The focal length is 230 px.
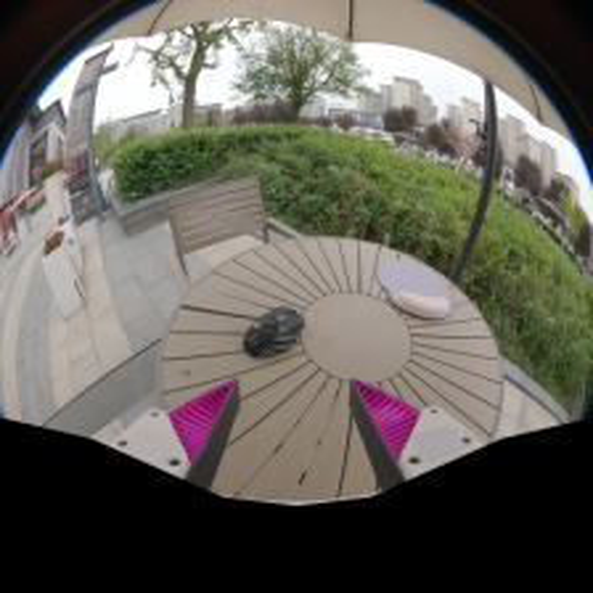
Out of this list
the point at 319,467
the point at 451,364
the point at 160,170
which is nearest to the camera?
the point at 319,467

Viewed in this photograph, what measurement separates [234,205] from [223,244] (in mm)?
1268

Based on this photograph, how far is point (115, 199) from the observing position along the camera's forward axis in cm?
262.9

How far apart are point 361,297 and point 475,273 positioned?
1477 mm

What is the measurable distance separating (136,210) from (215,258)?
1455 millimetres

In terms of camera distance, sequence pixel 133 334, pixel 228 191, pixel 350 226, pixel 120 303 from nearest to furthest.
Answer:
pixel 228 191, pixel 133 334, pixel 120 303, pixel 350 226

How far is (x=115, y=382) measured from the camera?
103.6cm

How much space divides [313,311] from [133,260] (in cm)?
231.2

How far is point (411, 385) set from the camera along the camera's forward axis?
370 millimetres

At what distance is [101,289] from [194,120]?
11.936ft

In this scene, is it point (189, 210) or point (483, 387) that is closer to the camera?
point (483, 387)

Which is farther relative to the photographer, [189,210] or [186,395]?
[189,210]

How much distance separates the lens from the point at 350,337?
0.455 m

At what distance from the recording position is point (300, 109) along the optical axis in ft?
13.615

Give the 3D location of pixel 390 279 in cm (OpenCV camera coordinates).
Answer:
(25.9, -4.5, 60.5)

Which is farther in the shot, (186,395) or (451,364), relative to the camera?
(451,364)

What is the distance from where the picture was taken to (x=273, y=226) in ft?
3.767

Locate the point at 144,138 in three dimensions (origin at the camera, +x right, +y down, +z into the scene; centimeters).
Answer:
(-205.5, -211.0, 200.0)

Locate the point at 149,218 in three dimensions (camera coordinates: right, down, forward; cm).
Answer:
(-189.6, -99.5, 241.8)

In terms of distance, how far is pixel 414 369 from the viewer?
39.6 cm

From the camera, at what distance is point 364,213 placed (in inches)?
74.20

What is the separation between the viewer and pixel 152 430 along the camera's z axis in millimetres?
77

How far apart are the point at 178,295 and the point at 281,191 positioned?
153.3 centimetres
